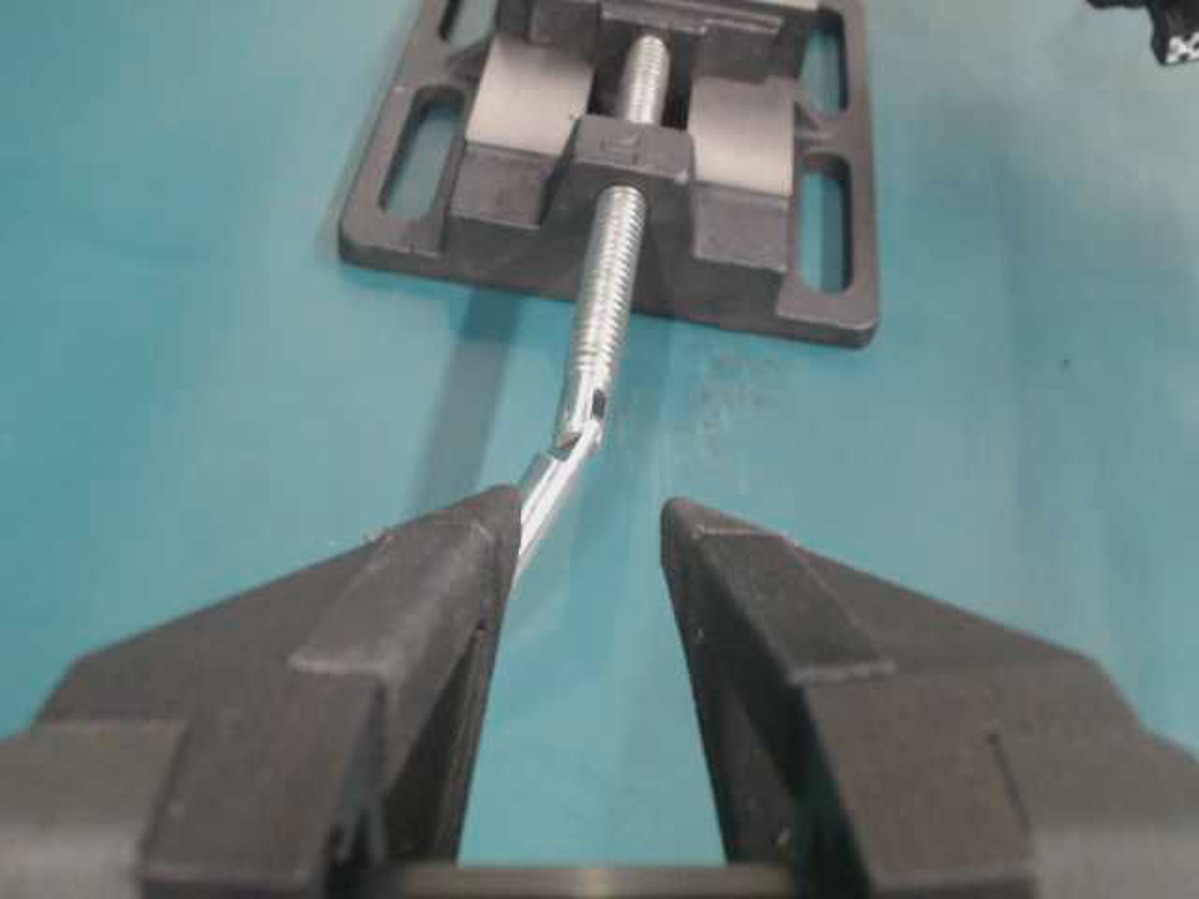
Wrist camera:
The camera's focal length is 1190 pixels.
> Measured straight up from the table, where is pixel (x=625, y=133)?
2.1 inches
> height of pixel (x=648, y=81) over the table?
1.6 inches
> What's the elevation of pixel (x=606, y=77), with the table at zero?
1.0 inches
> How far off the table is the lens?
10.3 inches
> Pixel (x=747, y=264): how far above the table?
1.1 inches
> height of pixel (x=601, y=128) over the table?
2.1 inches
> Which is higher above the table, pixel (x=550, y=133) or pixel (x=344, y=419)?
Pixel (x=550, y=133)
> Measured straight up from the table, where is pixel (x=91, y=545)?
0.0 inches
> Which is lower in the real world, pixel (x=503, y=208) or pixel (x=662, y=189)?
Pixel (x=503, y=208)
